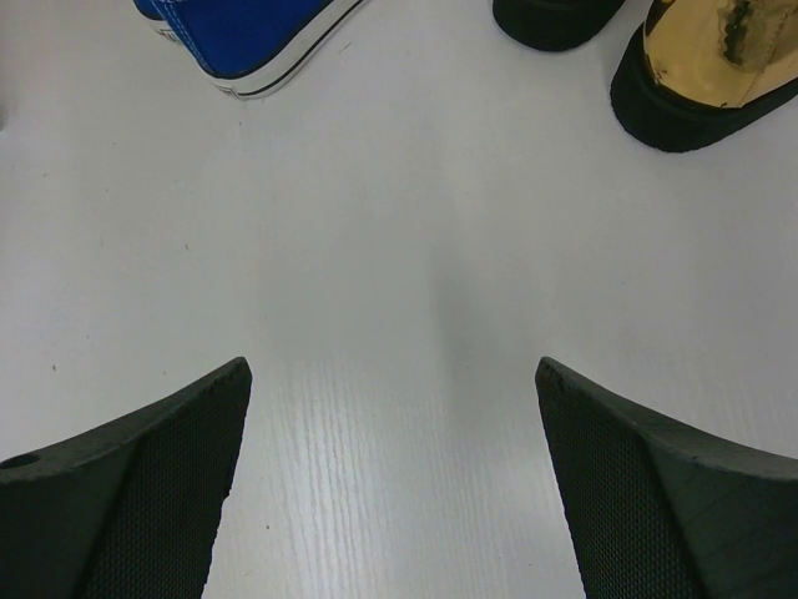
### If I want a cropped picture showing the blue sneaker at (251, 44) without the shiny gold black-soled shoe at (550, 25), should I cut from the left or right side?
right

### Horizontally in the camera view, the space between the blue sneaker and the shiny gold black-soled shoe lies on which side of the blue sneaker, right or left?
right

